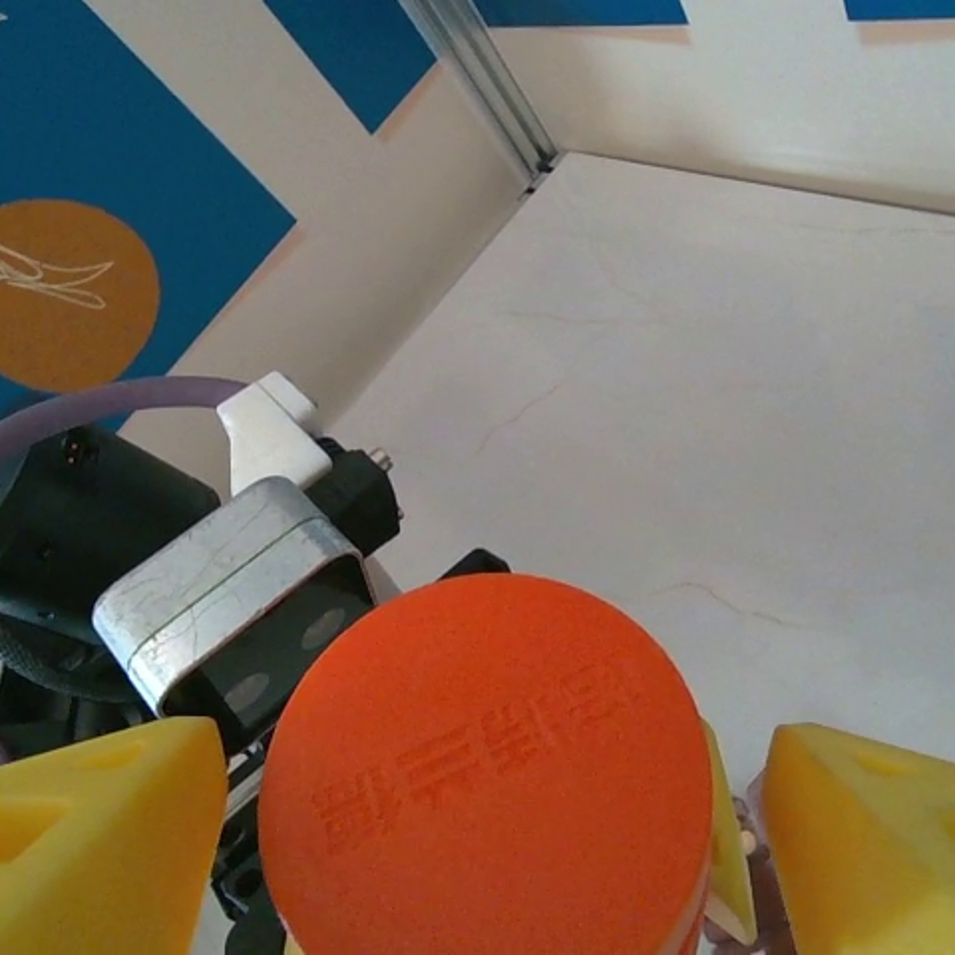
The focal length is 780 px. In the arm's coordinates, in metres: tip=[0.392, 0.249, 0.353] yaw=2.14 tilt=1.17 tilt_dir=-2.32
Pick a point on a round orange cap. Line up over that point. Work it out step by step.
Round orange cap: pixel (488, 786)
Where the gripper would land: (494, 756)
Offset right in the image ≈ 0.006 m
Offset up in the image ≈ -0.006 m
Image right, in the arm's axes = (cos(yaw), sin(yaw)) = (cos(2.14), sin(2.14)) = (-0.539, 0.842)
Image up, in the arm's axes = (-sin(yaw), cos(yaw)) = (-0.842, -0.539)
Move = offset right * image right + offset up * image up = 0.006 * (-0.539, 0.842) + (-0.006) * (-0.842, -0.539) = (0.002, 0.008) m
New position = tip + move = (0.392, 0.249) + (0.002, 0.008) = (0.394, 0.257) m
Length of the move = sqrt(0.002^2 + 0.008^2) = 0.008 m
Lined up before moving (within 0.02 m)? 0.008 < 0.02, so yes
